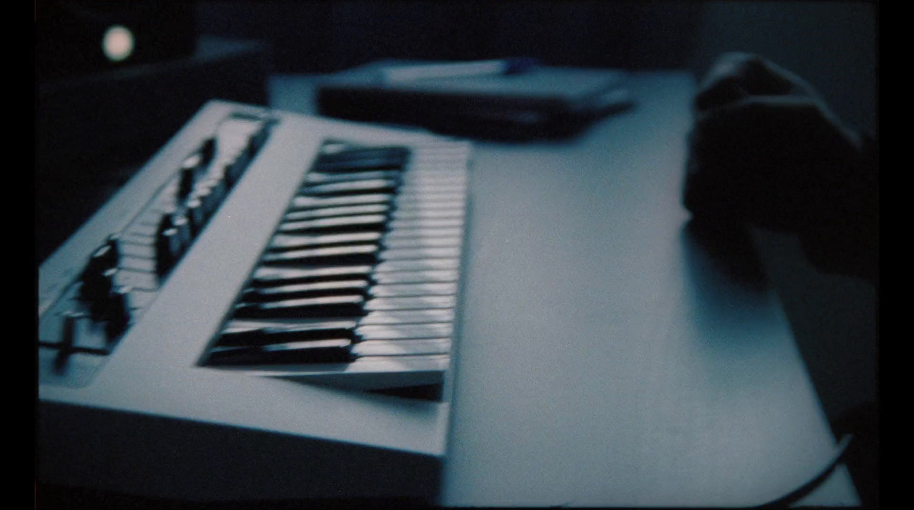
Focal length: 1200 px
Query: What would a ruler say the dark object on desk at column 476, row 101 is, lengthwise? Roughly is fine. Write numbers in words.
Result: Two hundred thirty-one millimetres.
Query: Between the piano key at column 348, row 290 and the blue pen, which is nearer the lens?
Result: The piano key.
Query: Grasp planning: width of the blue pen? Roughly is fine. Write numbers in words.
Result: Ten millimetres.
